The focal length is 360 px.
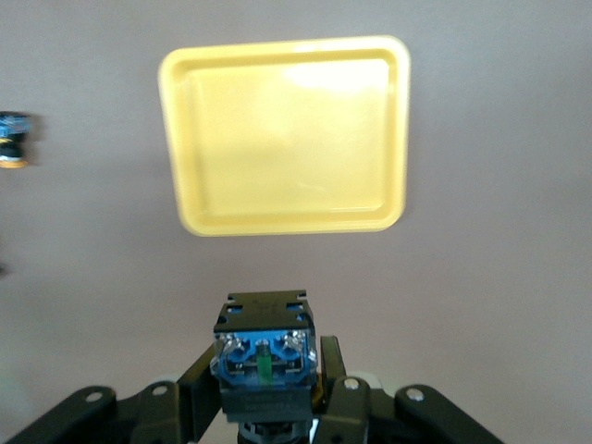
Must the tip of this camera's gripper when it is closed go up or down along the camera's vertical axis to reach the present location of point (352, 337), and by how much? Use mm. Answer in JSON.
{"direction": "down", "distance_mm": 139}

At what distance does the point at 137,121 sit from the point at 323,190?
0.29 metres

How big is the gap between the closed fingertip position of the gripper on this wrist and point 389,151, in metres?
0.41

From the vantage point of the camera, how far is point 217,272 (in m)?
0.60

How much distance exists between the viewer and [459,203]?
53.9cm

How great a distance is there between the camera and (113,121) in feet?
1.73

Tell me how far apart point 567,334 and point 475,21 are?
1.720 feet

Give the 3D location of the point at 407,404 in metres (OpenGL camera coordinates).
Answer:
(0.032, -0.053, -0.103)

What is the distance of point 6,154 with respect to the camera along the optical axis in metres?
0.52

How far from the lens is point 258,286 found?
603 mm

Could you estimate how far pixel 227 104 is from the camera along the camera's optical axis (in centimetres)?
51.3

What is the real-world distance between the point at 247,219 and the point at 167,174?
140mm

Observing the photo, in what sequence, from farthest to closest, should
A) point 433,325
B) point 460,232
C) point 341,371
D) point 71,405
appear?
point 433,325 → point 460,232 → point 341,371 → point 71,405

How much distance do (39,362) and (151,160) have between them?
0.47 meters

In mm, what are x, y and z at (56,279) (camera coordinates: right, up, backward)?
(-421, -98, -619)

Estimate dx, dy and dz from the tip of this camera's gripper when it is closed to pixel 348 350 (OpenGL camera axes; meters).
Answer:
(0.100, -0.165, -0.470)

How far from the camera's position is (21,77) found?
513 millimetres

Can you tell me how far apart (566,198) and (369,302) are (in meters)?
0.34

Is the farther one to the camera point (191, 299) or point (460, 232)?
point (191, 299)

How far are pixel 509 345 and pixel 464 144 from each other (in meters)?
0.36

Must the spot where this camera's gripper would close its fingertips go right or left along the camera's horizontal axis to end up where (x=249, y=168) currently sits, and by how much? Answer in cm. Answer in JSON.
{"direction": "left", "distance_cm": 6.3}

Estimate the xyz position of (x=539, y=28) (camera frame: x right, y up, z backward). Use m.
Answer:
(0.313, 0.254, -0.460)

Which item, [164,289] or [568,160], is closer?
[568,160]

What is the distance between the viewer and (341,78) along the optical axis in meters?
0.49

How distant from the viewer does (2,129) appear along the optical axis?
509mm

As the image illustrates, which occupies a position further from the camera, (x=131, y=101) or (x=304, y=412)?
(x=131, y=101)

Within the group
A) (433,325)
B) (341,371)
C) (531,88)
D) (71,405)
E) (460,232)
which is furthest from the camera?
(433,325)
